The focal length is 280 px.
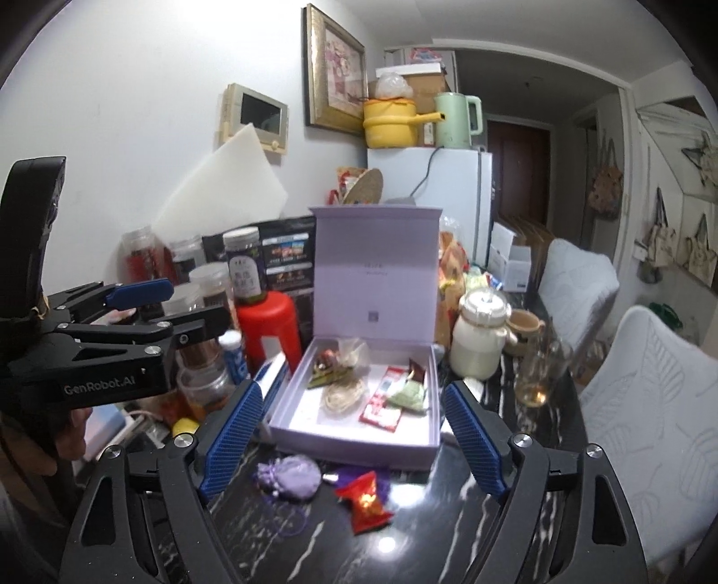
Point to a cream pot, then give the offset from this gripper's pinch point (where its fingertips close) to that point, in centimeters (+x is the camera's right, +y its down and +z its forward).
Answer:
[480,342], offset (20.7, 2.1, 28.6)

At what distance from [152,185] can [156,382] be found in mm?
469

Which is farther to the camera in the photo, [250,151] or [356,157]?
[356,157]

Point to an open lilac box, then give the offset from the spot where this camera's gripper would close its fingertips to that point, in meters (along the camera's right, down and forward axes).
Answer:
(355, 443), offset (0.001, 0.130, 0.181)

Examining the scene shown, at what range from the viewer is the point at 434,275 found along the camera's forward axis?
0.465 metres

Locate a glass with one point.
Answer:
(539, 373)

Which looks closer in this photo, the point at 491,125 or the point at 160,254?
the point at 160,254

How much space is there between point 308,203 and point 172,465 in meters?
0.884

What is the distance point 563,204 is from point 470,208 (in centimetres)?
277.3

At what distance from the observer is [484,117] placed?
2740 mm

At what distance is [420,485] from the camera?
0.295 metres

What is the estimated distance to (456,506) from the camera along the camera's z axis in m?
0.260

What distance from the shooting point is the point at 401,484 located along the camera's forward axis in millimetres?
299

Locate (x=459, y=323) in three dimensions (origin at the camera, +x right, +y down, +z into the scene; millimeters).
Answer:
(182, 28, 450)

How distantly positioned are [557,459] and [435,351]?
1.406 ft

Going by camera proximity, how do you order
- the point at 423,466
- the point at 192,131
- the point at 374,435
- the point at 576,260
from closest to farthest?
the point at 423,466, the point at 374,435, the point at 192,131, the point at 576,260

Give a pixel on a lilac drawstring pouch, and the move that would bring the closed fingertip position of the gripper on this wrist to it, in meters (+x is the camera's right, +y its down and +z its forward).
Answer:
[290, 476], offset (-0.078, 0.170, 0.155)

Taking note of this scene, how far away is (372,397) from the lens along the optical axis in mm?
433

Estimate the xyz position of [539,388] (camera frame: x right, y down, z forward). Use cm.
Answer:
(30.6, 13.4, 36.7)

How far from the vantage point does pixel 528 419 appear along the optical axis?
36.3 centimetres

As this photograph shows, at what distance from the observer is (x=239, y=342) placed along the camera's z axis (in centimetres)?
36.5

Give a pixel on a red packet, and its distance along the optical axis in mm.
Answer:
[366,497], 258 mm

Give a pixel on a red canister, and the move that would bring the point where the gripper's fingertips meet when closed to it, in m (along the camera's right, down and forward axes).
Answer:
(268,330), offset (-0.132, 0.001, 0.284)
